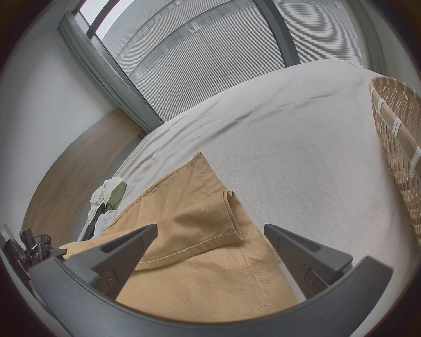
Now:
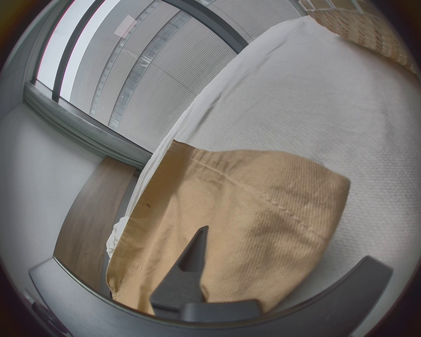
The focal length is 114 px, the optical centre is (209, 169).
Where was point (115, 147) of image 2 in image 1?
[129, 103]
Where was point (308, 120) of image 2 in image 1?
[295, 206]
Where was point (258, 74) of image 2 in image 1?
[292, 117]
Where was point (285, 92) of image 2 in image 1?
[300, 162]
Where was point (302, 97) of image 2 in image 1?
[307, 180]
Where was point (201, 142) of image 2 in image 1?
[212, 155]
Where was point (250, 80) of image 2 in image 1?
[282, 119]
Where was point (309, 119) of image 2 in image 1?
[296, 205]
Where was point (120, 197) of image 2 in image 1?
[118, 152]
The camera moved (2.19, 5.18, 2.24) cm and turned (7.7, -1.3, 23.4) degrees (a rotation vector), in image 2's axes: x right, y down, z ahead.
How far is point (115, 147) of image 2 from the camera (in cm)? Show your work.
In image 1: (129, 103)
Lens distortion: too large to triangulate
Estimated depth ≈ 95.3 cm
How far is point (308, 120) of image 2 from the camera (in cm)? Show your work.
In image 1: (295, 206)
Lens distortion: too large to triangulate
Estimated depth ≈ 7.0 cm
